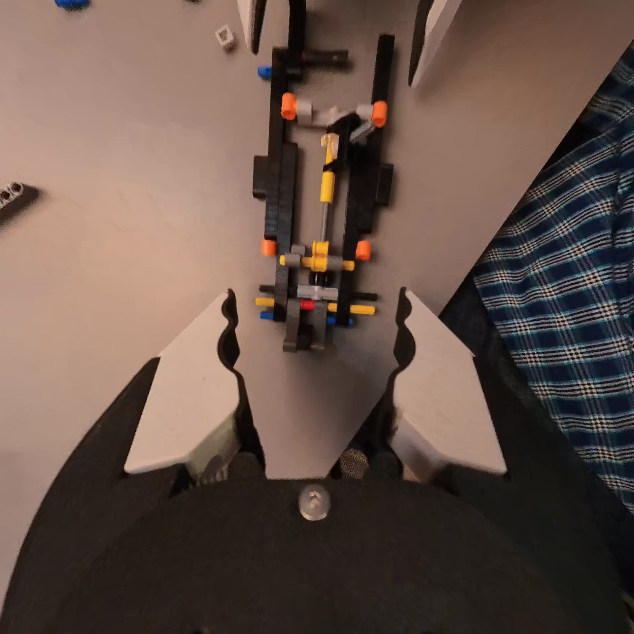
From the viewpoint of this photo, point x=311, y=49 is 6 in away.
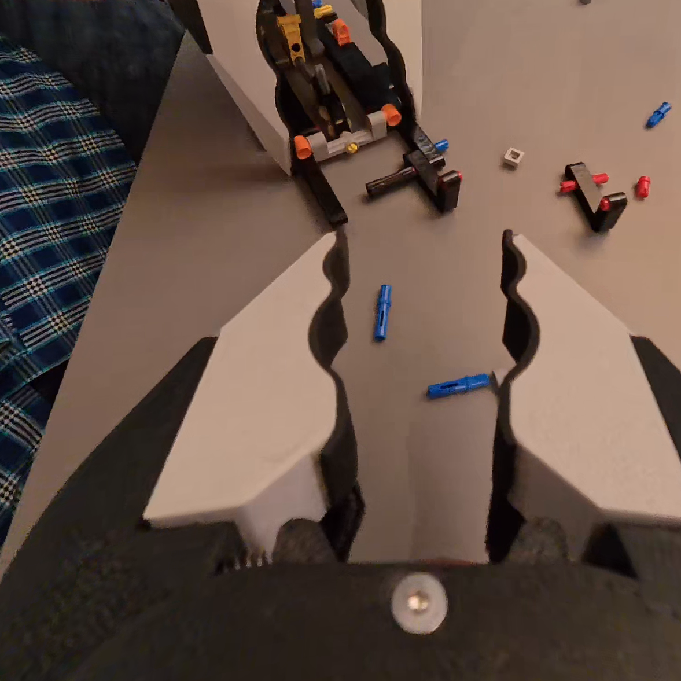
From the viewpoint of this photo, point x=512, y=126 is 9 in away.
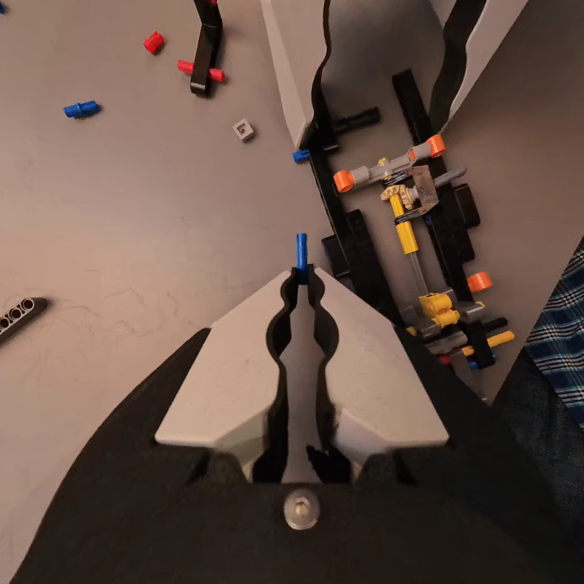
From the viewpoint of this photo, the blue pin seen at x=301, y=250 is 5 in away.
